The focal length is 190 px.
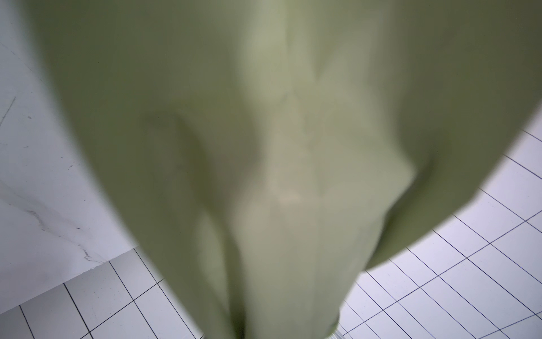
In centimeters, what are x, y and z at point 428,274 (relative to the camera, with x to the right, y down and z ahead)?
(46.0, 27.3, 52.9)

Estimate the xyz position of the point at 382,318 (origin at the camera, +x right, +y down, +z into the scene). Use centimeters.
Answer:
(36.6, 42.7, 58.2)

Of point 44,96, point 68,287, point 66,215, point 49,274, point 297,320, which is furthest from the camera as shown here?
point 68,287

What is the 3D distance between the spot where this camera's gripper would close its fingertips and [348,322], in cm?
72.0

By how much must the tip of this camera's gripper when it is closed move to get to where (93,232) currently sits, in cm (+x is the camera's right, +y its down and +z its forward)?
(-29.8, 5.1, 23.6)

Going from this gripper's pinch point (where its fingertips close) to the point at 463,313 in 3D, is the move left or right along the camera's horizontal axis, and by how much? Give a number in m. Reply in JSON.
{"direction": "right", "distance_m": 0.527}

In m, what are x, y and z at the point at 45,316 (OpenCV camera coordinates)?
(-0.437, 0.274, 0.379)

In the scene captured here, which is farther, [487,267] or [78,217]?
[487,267]

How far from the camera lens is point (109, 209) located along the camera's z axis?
325 mm

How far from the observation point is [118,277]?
49.5cm

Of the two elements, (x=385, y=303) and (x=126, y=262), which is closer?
(x=126, y=262)

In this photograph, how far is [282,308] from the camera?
6.9cm

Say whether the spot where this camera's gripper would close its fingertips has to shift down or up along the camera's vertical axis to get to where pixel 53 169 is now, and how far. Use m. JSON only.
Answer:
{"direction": "up", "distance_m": 0.051}

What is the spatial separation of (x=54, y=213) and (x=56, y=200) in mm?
25

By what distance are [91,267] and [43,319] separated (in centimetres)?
12.2

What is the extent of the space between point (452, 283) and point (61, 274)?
35.13 inches

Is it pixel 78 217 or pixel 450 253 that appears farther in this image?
pixel 450 253

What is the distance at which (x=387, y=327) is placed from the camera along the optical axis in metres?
0.577

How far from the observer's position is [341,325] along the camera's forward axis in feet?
2.055

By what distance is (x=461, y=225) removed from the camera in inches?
19.26

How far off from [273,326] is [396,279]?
0.680 metres

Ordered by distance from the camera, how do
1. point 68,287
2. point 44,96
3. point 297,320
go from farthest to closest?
point 68,287, point 44,96, point 297,320

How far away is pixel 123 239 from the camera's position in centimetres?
41.3

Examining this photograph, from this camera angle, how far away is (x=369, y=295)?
0.591 meters

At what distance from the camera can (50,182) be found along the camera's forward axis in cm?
22.6

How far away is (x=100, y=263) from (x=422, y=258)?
80.5 cm

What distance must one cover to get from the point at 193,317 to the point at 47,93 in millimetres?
233
